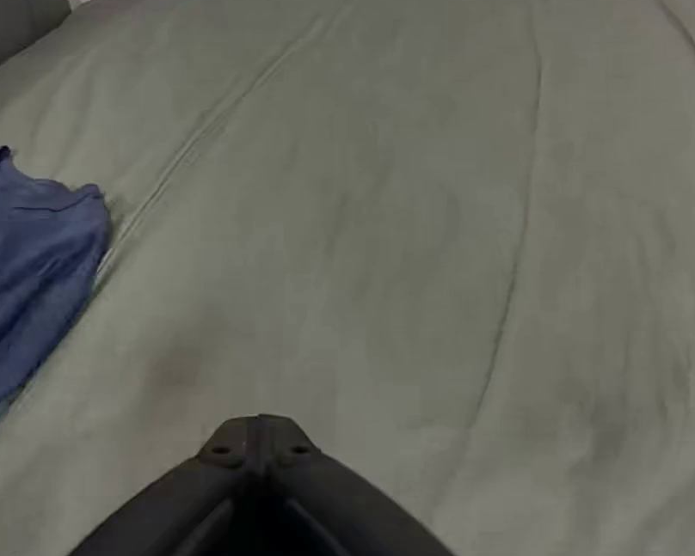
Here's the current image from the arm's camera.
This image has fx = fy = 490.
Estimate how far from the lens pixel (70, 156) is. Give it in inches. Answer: 16.0 inches
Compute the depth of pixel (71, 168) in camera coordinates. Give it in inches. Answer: 15.4 inches
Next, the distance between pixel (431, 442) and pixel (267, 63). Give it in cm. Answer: 43.8 centimetres
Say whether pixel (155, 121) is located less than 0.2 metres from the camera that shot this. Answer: no
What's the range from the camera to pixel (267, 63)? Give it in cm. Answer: 49.9 centimetres
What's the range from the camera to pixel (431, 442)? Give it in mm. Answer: 220 millimetres
